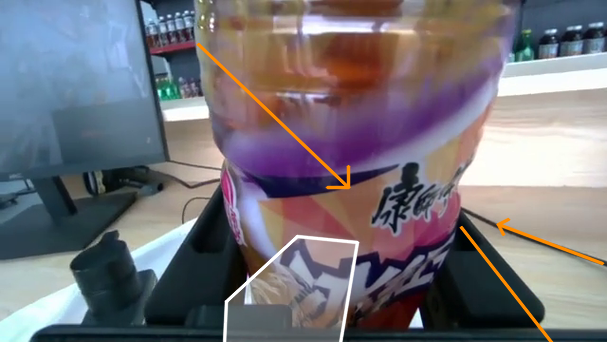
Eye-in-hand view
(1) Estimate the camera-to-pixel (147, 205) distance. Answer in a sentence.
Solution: Seen from the camera, pixel (147, 205) lies at a depth of 60.4 cm.
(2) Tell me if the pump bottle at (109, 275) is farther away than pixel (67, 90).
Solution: No
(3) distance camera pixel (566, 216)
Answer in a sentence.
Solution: The camera sees pixel (566, 216) at a depth of 39.0 cm.
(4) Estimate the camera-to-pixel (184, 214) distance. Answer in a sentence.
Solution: From the lens, pixel (184, 214) is about 54.8 cm away.
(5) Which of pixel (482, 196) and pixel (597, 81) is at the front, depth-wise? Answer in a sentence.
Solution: Measured from the camera, the closer of pixel (482, 196) and pixel (597, 81) is pixel (597, 81).
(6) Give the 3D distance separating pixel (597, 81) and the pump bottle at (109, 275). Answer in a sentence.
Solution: The pump bottle at (109, 275) lies at a distance from pixel (597, 81) of about 48.2 cm.
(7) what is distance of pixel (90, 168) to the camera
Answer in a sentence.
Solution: Pixel (90, 168) sits 50.3 cm from the camera.
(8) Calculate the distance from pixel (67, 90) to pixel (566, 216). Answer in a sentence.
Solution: The distance of pixel (67, 90) from pixel (566, 216) is about 73.9 cm.
